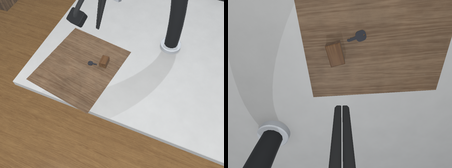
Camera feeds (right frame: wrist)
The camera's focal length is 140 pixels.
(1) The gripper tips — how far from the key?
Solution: about 20.2cm
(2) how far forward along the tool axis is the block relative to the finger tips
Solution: about 15.6cm
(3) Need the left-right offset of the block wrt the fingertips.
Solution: 1.2cm left
